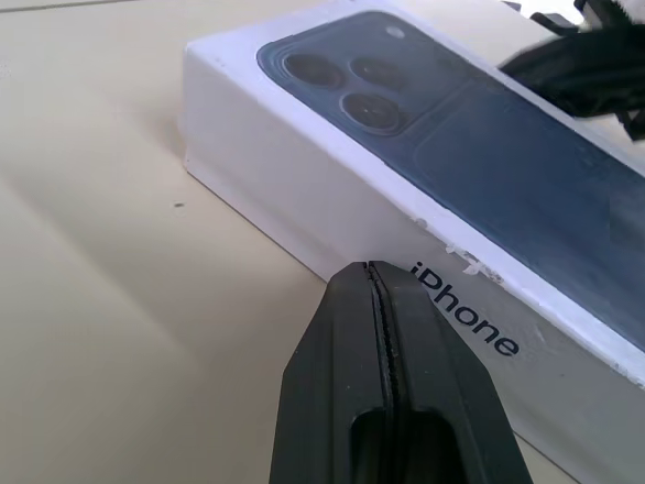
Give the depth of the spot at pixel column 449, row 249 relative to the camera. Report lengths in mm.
Around 90 millimetres
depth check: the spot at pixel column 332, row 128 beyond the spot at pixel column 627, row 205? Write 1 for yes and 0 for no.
0
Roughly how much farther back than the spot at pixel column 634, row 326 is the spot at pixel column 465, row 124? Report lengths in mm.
Around 32 millimetres
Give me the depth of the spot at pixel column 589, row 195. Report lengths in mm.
Around 118 millimetres
